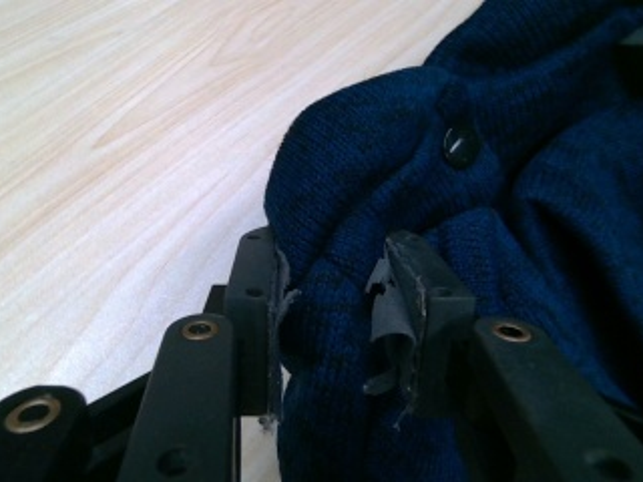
Q1. What distance is the point at <21, 344> from the camera at in metres? Round it. Format: JSON
A1. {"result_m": 0.16}

Q2. The point at <497, 171> or the point at <33, 308>, farther from camera? Format: JSON
A2. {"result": "point at <33, 308>"}

Q3. How distant is the point at <396, 107> from the point at <521, 292> in metres? Round it. Format: JSON
A3. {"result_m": 0.05}

Q4. I'm checking: the point at <85, 266> further than 0.3 metres from the camera? Format: JSON
A4. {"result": false}

Q5. Camera-to-point at <521, 292> range in metres? Round it. Format: JSON
A5. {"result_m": 0.10}

